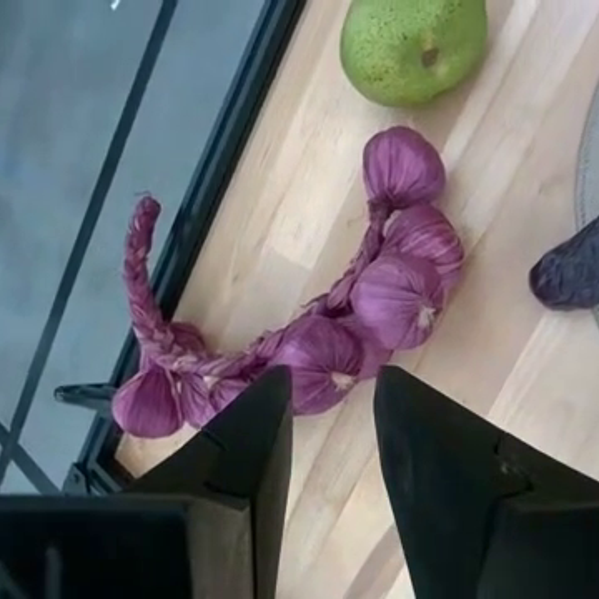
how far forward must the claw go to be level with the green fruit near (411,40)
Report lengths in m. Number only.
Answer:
0.22
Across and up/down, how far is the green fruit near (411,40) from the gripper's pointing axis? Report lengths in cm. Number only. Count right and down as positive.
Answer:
(6, -9)
